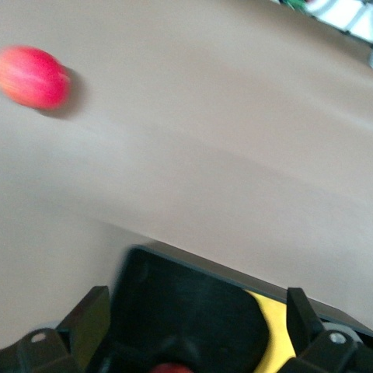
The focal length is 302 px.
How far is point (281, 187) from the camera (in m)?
0.425
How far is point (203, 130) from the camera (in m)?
0.425
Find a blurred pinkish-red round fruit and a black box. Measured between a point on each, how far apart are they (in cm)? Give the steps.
Blurred pinkish-red round fruit: pixel (31, 75), depth: about 35.6 cm
Black box: pixel (187, 299), depth: about 41.7 cm
Gap across the image: about 34.0 cm
Depth gap = 41.7 - 35.6 = 6.1 cm
Total distance = sqrt(gap across the image^2 + depth gap^2) = sqrt(34.0^2 + 6.1^2) = 34.5 cm
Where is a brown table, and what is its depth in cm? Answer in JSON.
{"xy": [261, 155], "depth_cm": 42.6}
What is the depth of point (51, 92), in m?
0.380
